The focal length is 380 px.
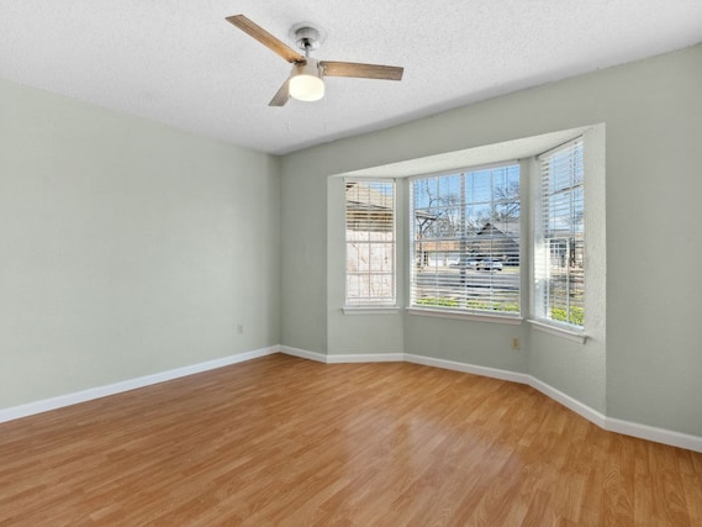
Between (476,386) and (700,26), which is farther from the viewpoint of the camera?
(476,386)

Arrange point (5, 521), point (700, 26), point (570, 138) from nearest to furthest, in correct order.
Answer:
point (5, 521) → point (700, 26) → point (570, 138)

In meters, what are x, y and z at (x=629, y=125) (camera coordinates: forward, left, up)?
(2.81, -2.05, 1.02)

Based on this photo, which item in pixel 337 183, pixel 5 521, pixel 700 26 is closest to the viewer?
pixel 5 521

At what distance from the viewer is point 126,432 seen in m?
2.90

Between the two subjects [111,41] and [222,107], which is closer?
[111,41]

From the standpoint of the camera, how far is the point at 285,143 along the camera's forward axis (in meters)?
4.80

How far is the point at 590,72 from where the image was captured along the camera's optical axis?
2979 mm

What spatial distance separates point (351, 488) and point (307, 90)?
7.57ft

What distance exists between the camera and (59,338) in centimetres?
339

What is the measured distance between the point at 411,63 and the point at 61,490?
3.57 meters

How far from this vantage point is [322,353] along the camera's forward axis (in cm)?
485

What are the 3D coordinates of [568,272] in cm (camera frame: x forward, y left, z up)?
(342, -195, -8)

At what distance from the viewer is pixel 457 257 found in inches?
176

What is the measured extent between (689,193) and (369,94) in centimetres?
249

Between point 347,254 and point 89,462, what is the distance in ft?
10.7

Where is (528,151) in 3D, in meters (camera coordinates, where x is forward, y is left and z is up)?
(3.71, -1.73, 1.09)

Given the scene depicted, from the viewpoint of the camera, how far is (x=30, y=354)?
323 centimetres

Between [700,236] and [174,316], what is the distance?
4697 millimetres

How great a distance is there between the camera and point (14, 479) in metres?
2.29

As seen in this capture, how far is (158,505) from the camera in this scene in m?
2.02

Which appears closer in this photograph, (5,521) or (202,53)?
(5,521)

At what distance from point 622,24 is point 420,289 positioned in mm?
3119
